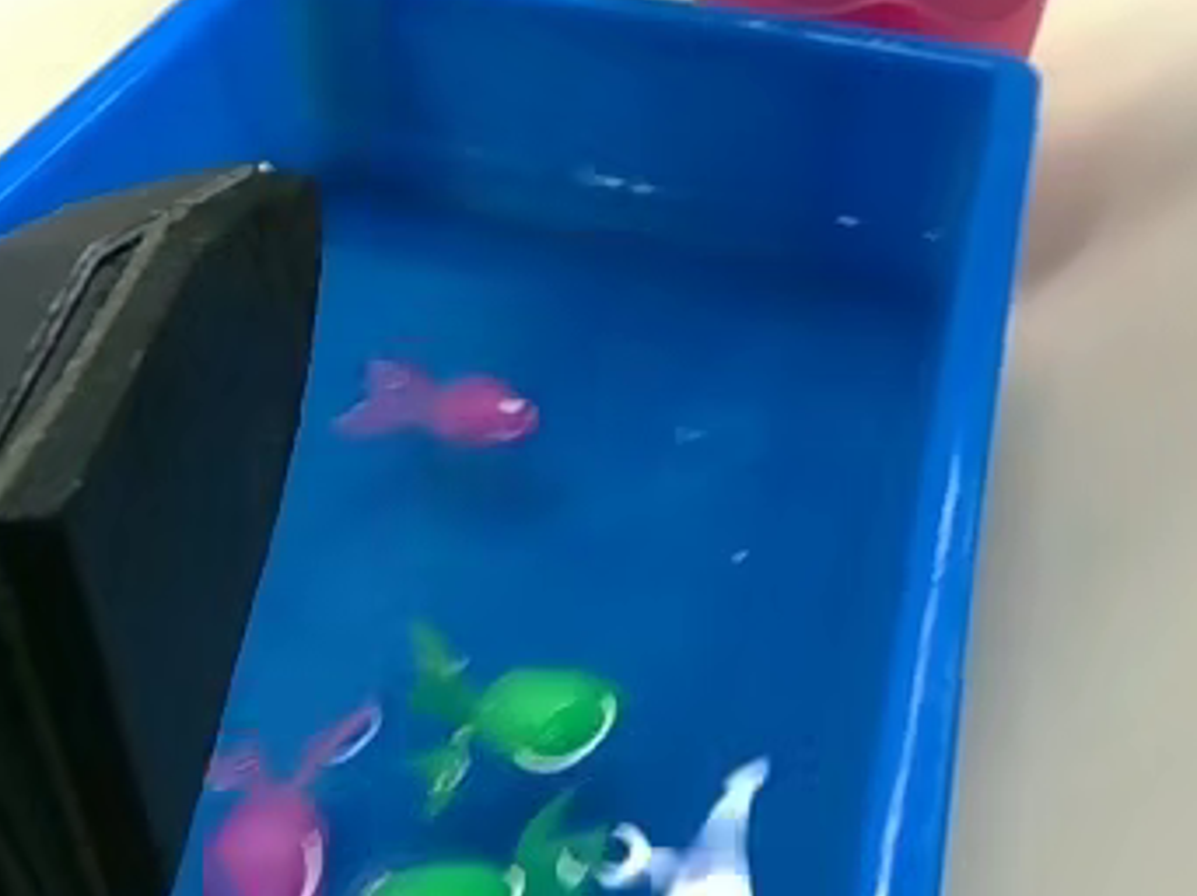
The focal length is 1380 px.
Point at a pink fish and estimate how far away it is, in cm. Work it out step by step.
Position in the image: (470, 411)
Endpoints: (364, 398), (538, 414)
Size in the image = sqrt((538 - 364)**2 + (414 - 398)**2) = 175 px
Actual size ~ 4.0 cm
Distance = focal length * actual size / size in the image = 1380 * 4.0 / 175 = 31.5 cm
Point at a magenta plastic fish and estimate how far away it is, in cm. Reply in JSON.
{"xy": [267, 848], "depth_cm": 22.1}
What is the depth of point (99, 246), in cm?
7.2
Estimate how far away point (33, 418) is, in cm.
6.1
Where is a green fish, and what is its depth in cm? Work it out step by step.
Position in the image: (540, 715)
Endpoints: (442, 719), (614, 719)
Size in the image = 614 - 442 = 172 px
Actual size ~ 3.0 cm
Distance = focal length * actual size / size in the image = 1380 * 3.0 / 172 = 24.1 cm
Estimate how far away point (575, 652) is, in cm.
26.0
